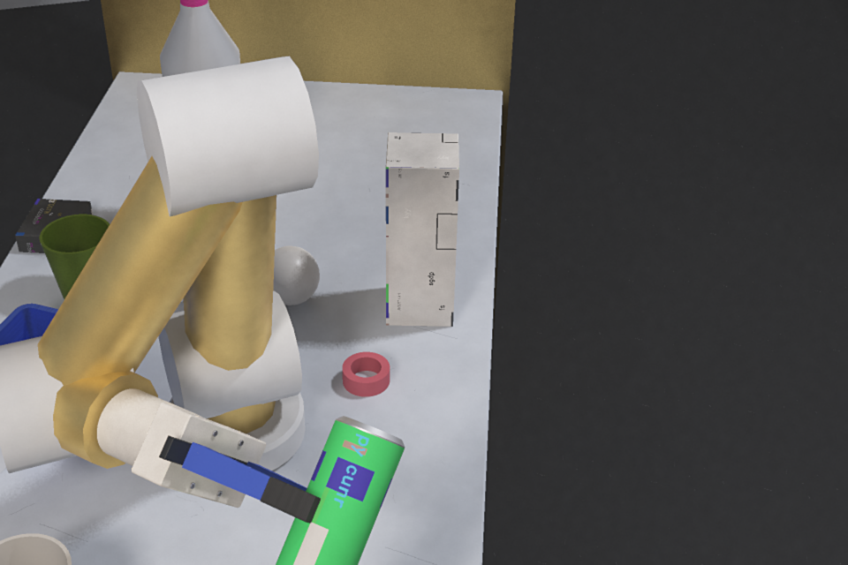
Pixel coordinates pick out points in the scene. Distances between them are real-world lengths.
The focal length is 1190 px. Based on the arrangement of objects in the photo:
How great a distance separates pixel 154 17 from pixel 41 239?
0.55 m

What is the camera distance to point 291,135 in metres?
0.86

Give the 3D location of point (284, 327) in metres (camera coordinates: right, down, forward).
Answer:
(-0.127, 0.042, 1.090)

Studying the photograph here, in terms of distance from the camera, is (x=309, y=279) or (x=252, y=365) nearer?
(x=252, y=365)

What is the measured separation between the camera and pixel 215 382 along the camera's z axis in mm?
1069

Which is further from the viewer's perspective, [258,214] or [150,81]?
[258,214]

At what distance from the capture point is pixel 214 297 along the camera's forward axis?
3.240ft

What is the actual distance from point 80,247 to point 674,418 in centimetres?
128.7

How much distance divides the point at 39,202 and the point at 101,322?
606 mm

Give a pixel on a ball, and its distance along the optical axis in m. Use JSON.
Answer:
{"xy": [295, 274], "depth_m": 1.305}

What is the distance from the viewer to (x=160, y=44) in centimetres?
176.5

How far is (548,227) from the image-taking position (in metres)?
2.77

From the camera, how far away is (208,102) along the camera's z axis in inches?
33.23

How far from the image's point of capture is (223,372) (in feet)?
3.50

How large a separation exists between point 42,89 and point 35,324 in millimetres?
2227

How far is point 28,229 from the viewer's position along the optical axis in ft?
4.64

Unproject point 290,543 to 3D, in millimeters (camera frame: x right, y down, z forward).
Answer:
(-91, 178, 815)

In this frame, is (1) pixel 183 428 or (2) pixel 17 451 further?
(2) pixel 17 451
